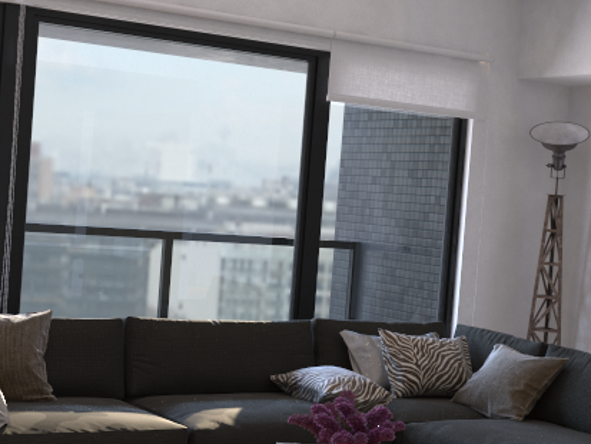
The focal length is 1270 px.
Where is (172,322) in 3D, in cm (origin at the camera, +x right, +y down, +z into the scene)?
(-55, 46, 577)

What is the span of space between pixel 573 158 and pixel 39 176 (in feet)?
10.2

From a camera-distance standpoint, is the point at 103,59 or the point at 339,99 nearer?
the point at 103,59

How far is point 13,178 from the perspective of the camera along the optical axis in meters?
5.87

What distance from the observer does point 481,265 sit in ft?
23.5

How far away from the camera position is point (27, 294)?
5984 mm

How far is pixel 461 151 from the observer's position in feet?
23.3

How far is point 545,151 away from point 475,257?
78 centimetres

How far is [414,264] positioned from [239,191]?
116 centimetres

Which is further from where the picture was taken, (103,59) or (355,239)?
(355,239)

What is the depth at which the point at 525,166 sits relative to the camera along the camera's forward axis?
7.27 m

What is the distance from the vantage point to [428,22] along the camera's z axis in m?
6.89

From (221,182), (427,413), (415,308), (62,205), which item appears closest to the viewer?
(427,413)

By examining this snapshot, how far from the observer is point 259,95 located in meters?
6.51

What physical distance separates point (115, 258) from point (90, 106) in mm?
734

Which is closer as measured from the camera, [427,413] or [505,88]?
[427,413]

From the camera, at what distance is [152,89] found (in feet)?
20.4

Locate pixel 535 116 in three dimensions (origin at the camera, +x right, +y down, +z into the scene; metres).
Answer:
(1.39, -0.61, 7.29)

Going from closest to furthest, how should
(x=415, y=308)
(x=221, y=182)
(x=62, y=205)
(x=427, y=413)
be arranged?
(x=427, y=413) → (x=62, y=205) → (x=221, y=182) → (x=415, y=308)

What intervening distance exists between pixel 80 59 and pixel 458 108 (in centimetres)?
214

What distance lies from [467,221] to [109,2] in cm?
237

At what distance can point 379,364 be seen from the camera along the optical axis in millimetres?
6008

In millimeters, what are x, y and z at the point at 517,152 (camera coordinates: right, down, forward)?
(1274, -398, 7237)
